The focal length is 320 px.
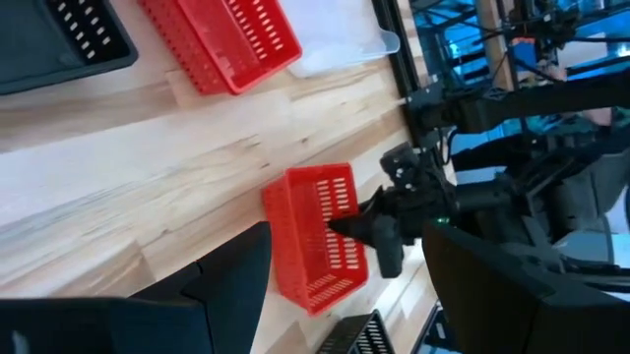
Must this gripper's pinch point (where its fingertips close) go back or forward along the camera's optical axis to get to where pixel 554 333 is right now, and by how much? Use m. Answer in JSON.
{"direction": "back", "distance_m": 0.055}

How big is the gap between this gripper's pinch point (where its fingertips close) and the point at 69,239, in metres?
0.226

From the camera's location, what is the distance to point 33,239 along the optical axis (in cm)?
21.4

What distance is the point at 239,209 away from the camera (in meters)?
0.341

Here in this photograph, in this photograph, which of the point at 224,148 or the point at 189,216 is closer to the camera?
the point at 189,216

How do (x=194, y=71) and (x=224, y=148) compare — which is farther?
(x=224, y=148)

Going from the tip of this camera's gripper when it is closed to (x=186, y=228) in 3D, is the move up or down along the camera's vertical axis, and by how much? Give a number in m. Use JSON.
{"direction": "down", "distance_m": 0.026}

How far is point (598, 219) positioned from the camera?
30.4 cm

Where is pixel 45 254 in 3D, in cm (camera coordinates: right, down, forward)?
(-18.9, 5.1, 21.8)

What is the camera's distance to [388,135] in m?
0.609

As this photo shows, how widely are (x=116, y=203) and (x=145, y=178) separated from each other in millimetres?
30

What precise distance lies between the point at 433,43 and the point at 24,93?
10.252 feet

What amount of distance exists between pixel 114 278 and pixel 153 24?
0.226 m

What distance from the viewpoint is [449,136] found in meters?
0.715

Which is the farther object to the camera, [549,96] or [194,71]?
[549,96]

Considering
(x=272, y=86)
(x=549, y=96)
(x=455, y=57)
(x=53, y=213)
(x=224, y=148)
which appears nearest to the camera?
(x=53, y=213)

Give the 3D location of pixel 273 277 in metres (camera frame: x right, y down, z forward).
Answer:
(-0.051, 0.112, 0.364)

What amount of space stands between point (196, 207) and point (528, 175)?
0.343m

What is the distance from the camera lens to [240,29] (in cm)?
35.3

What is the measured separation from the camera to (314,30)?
47.1cm

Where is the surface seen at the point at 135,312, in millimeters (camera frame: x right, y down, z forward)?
(-23, 17, 40)

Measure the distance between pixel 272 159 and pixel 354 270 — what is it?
6.79 inches

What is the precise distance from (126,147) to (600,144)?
471mm

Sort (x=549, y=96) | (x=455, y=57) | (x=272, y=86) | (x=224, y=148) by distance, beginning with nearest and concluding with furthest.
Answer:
(x=224, y=148) < (x=272, y=86) < (x=549, y=96) < (x=455, y=57)

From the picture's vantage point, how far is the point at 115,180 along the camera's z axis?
25.6 cm

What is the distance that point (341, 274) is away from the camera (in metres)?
0.407

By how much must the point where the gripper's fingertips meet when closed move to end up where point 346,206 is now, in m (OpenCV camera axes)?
(0.027, 0.014, 0.301)
